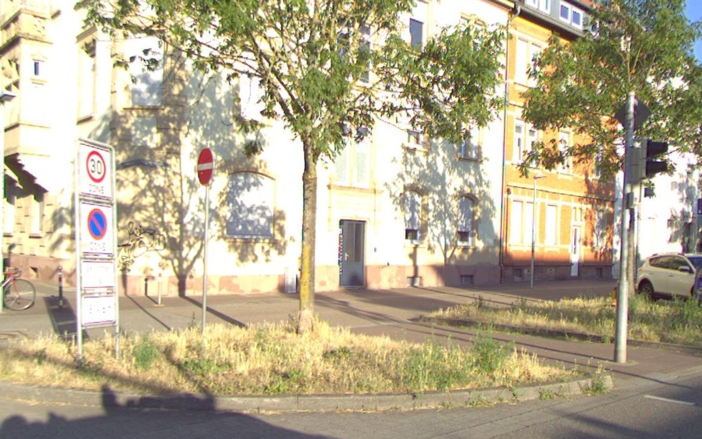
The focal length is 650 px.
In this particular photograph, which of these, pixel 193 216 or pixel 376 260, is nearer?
pixel 193 216

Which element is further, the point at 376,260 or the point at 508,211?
the point at 508,211

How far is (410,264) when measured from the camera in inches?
970

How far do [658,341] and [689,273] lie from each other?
9.65 m

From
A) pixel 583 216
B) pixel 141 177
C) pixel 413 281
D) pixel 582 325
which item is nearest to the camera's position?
pixel 582 325

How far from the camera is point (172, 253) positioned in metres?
18.0

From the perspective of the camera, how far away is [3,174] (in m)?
13.5

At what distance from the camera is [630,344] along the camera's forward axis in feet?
36.4

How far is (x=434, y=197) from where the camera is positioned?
2572cm

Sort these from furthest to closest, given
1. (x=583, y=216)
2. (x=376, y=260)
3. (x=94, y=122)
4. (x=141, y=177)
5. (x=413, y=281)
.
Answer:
1. (x=583, y=216)
2. (x=413, y=281)
3. (x=376, y=260)
4. (x=94, y=122)
5. (x=141, y=177)

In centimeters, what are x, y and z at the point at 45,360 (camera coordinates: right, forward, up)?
(-353, 724, -156)

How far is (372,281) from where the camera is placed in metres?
23.0

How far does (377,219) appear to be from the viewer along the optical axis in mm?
23023

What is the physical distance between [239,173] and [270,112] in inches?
321

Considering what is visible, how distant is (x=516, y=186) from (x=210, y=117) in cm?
1577

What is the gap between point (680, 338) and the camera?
1124 cm

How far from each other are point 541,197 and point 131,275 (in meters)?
20.2

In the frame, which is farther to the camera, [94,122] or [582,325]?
[94,122]

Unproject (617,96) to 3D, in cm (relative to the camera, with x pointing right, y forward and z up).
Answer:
(659, 1658, 292)

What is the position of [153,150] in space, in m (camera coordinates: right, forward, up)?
(-5.55, 18.01, 1.84)

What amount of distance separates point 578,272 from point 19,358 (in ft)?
99.9

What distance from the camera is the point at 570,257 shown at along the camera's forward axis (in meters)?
33.0

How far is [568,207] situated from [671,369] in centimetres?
2539
